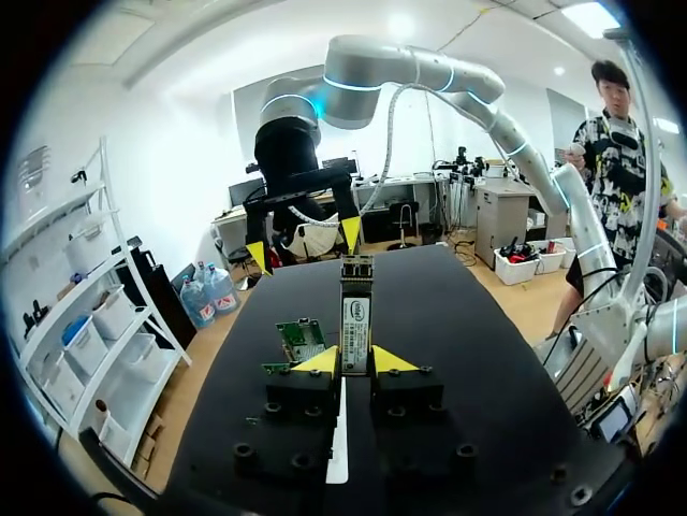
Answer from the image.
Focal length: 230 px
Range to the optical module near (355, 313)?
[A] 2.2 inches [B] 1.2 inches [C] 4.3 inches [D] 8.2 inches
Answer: C
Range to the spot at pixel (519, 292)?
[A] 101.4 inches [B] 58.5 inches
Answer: B
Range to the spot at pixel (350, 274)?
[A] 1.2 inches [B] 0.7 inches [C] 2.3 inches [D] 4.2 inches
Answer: D
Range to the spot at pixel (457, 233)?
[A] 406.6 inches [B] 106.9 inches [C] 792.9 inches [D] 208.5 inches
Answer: B
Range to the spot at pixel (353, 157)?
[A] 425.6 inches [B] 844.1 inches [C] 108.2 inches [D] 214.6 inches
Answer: C
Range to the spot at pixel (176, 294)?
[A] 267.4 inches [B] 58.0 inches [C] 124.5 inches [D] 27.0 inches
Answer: B
